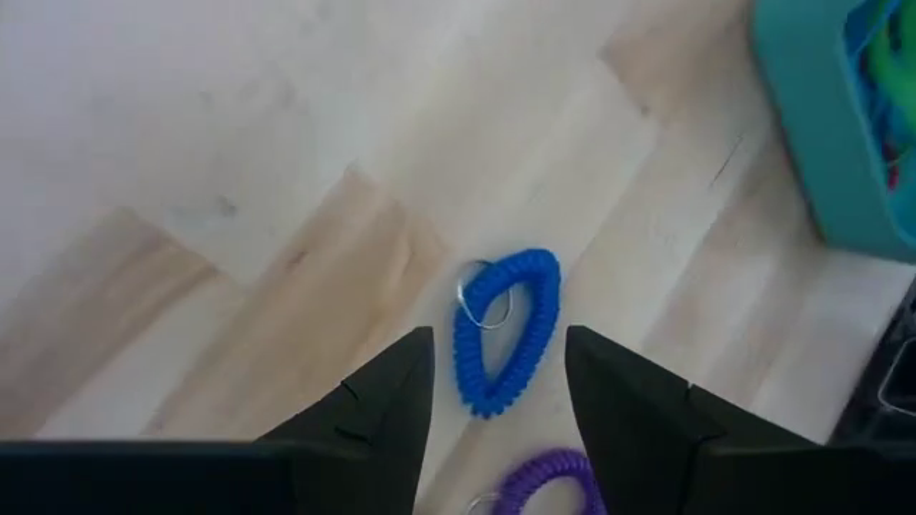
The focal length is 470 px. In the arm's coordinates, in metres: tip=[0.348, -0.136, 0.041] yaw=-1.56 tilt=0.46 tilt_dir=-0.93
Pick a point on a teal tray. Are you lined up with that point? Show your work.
Teal tray: at (863, 212)
Where the gripper would land: (436, 305)
Gap right in the image ≈ 0.177 m
Gap up in the image ≈ 0.032 m
Image right, in the arm's axes = (cos(yaw), sin(yaw)) = (cos(-1.56), sin(-1.56)) = (0.011, -1.000)
Image up, in the arm's axes = (-sin(yaw), cos(yaw)) = (1.000, 0.011)
Move = gap right × image right + gap up × image up = 0.177 × (0.011, -1.000) + 0.032 × (1.000, 0.011) = (0.034, -0.177) m
Target = tip + move = (0.348, -0.136) + (0.034, -0.177) = (0.382, -0.313) m
Length of the move = √(0.034² + (-0.177)²) = 0.180 m
Lined up (within 0.02 m)? 0.180 ≥ 0.02, so no
